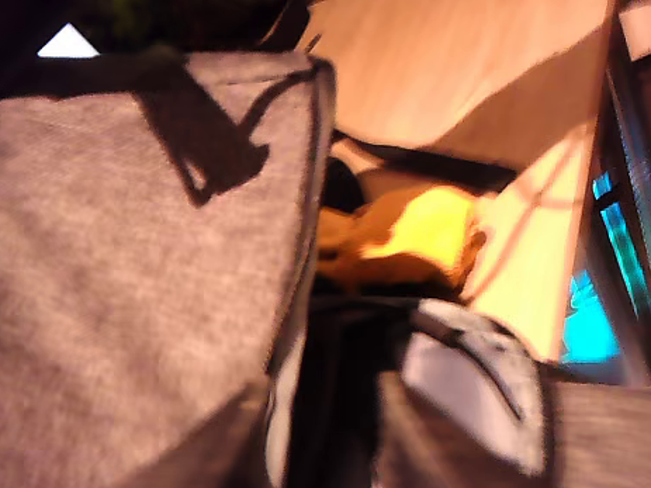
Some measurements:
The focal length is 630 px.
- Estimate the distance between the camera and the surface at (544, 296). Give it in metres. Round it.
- 0.38 meters.
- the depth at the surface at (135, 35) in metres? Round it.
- 0.72 meters.
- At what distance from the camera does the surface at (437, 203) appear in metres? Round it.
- 0.42 meters.
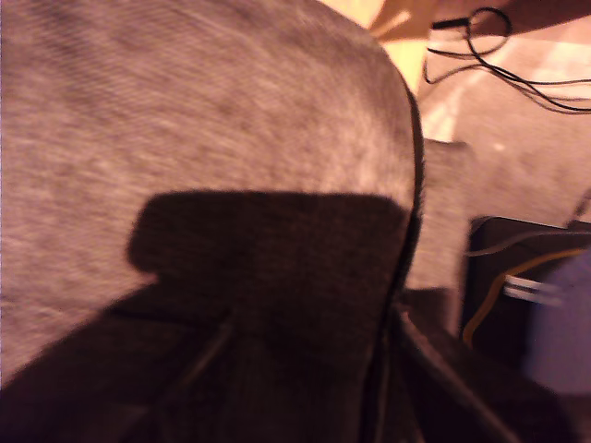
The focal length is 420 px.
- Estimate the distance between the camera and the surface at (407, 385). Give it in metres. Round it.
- 0.12 meters.
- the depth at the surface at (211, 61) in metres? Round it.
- 0.11 meters.
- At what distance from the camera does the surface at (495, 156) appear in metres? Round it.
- 1.03 meters.
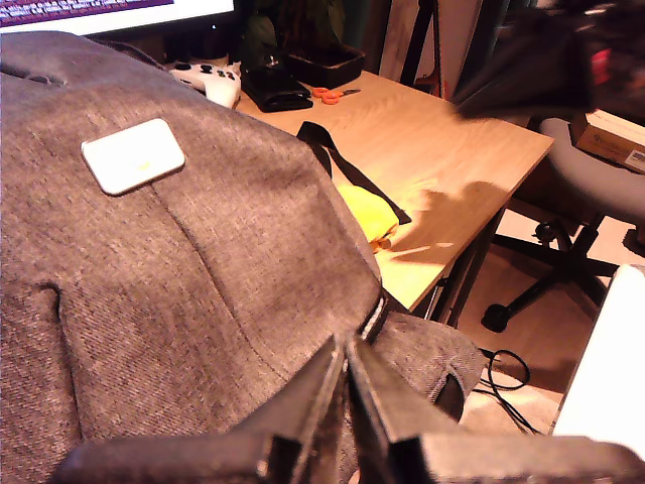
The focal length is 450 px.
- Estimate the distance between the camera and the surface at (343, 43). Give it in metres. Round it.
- 0.87 meters.
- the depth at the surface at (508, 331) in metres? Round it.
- 1.41 meters.
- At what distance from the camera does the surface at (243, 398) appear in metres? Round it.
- 0.24 meters.
